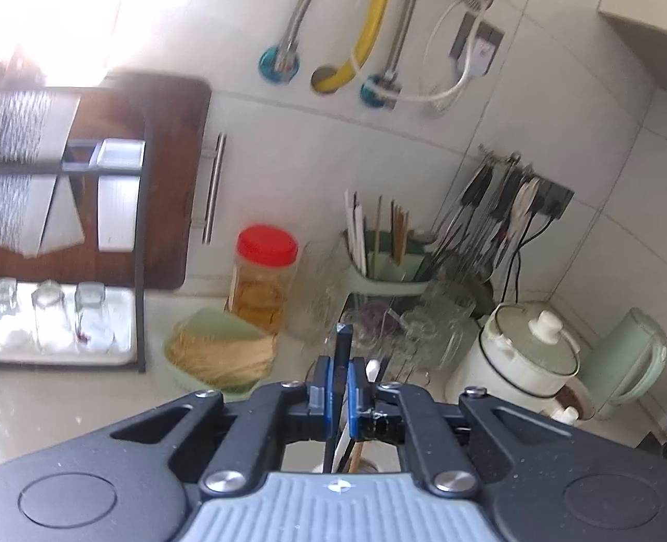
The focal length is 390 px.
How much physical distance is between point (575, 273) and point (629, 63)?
0.667 meters

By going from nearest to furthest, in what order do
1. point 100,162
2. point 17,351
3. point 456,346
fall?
point 100,162
point 17,351
point 456,346

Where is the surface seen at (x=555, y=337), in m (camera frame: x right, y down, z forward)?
(0.344, 0.102, 0.527)

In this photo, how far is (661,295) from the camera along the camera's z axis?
2.573 ft

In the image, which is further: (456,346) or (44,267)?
(456,346)

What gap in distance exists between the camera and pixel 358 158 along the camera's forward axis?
0.611m

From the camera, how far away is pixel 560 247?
3.240 feet

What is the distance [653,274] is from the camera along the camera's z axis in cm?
81.0

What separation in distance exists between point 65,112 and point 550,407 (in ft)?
2.419

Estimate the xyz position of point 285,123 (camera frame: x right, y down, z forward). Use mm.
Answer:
(-71, -215, 535)

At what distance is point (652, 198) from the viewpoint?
2.659ft

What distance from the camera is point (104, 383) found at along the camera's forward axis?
1.464ft

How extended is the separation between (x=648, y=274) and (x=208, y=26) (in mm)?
1171

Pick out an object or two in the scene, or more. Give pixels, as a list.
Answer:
- thin black utensil (342, 360)

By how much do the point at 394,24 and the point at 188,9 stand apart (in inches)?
11.44

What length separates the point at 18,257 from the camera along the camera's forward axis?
400 mm

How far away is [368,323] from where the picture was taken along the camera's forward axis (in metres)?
0.538

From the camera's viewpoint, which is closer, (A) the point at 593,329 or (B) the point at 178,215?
(B) the point at 178,215
